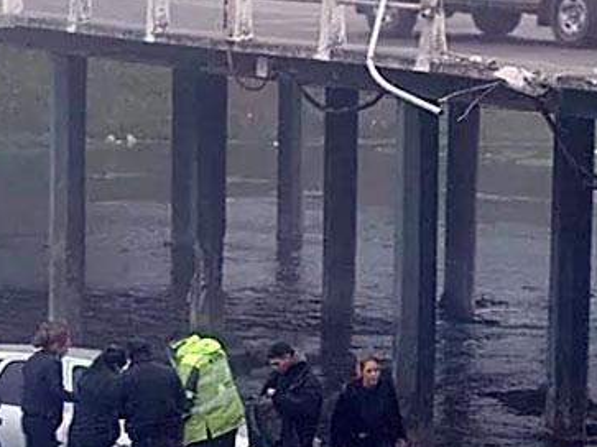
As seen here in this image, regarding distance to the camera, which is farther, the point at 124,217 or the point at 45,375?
the point at 124,217

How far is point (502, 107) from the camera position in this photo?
61.6ft

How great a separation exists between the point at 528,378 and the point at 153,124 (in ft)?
76.7

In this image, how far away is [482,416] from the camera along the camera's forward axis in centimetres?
2113

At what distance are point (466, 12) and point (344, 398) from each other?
26.9ft

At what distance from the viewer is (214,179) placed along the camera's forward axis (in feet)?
79.1

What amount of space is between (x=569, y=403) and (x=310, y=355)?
18.9ft

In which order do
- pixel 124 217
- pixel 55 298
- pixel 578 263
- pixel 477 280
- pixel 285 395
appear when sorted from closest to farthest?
1. pixel 285 395
2. pixel 578 263
3. pixel 55 298
4. pixel 477 280
5. pixel 124 217

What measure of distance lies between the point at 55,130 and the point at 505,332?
5400 mm

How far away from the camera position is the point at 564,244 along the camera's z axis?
1875cm

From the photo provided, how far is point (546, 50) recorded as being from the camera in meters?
21.0

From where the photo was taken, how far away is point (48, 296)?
86.6 ft

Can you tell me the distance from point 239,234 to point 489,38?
11017 millimetres

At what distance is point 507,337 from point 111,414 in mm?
10574

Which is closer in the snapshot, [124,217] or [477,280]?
[477,280]

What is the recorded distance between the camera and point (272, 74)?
21.0 meters

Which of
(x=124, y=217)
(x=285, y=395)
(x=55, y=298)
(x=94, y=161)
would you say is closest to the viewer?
(x=285, y=395)

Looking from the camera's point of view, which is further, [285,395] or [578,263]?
[578,263]

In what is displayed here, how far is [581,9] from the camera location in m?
21.4

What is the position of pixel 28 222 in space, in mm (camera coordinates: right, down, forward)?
(-4007, -12, 34461)

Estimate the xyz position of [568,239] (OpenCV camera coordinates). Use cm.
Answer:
(218, 13, 1877)

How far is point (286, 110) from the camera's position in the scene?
108 ft

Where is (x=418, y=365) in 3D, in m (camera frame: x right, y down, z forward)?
(1.02, 1.20, 19.69)
